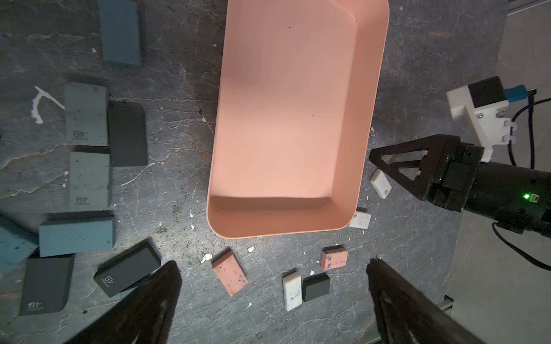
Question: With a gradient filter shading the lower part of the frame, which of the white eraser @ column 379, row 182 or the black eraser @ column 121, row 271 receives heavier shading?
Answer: The black eraser.

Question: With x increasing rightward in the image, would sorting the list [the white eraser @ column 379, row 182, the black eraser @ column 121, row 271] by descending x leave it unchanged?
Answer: Yes.

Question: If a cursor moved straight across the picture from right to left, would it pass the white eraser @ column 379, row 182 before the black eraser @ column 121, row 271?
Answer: Yes.

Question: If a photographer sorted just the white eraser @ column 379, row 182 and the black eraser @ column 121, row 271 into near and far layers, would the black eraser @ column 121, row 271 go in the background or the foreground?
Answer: The foreground.

